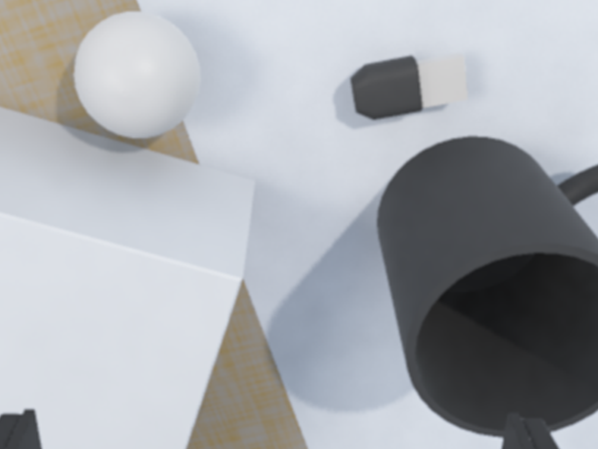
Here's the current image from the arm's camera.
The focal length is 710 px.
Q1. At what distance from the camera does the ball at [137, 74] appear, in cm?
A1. 22.4

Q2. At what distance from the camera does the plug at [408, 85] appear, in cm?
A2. 25.5

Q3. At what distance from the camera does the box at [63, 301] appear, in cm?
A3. 22.2

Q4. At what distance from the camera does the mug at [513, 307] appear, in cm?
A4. 28.8

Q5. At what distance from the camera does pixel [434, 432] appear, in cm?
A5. 34.9

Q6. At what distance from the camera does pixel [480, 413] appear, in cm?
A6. 23.9

